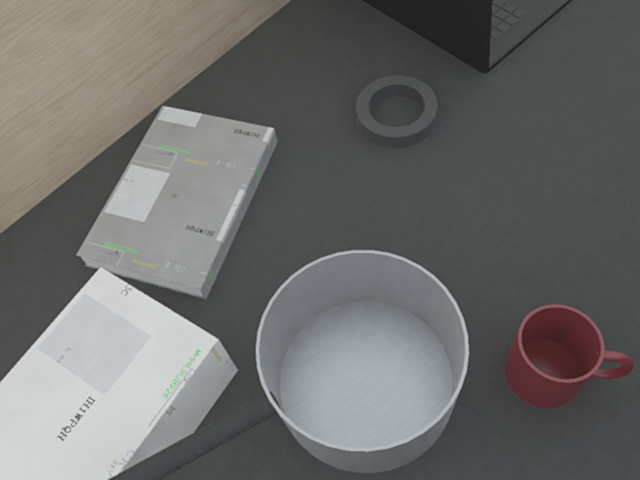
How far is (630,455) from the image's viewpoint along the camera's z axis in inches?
25.24

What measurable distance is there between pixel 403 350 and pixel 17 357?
1.488 ft

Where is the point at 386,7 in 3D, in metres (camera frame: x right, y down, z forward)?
(0.101, -0.352, 0.974)

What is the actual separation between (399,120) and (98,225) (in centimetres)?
42.2

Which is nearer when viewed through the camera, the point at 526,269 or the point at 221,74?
the point at 526,269

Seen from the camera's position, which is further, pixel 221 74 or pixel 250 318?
pixel 221 74

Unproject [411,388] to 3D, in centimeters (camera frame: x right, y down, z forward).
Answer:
(9.8, 16.0, 69.3)

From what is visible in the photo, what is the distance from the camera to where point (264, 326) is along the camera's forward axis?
63.2 cm

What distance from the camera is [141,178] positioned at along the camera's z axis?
84.3cm

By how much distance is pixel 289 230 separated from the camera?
32.04 inches

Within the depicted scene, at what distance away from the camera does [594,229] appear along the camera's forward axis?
77.2cm

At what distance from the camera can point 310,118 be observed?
35.58 inches

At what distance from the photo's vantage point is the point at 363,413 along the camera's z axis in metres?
0.684

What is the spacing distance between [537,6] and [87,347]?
2.560ft

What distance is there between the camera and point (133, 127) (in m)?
0.928

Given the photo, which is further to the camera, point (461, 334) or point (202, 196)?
point (202, 196)

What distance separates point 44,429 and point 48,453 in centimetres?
2.4
